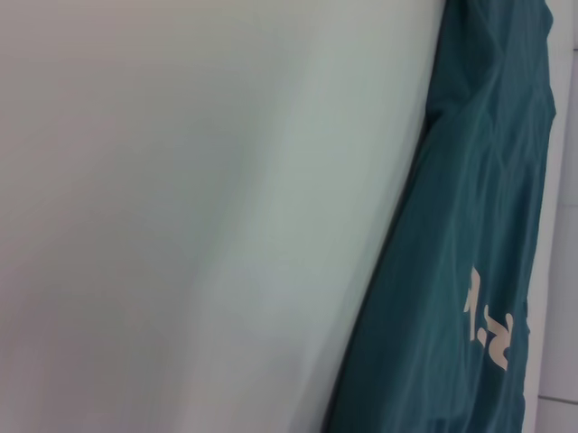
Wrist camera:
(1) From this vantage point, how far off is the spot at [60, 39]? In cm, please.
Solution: Roughly 9.8 cm.
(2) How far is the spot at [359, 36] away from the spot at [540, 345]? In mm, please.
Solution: The distance is about 848 mm.
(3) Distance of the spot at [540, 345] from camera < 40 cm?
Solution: No.
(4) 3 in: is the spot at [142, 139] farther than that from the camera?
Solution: Yes.
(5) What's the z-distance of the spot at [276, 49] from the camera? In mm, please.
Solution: Roughly 157 mm from the viewpoint.
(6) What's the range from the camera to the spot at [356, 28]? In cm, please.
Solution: The camera is 20.3 cm from the spot at [356, 28].
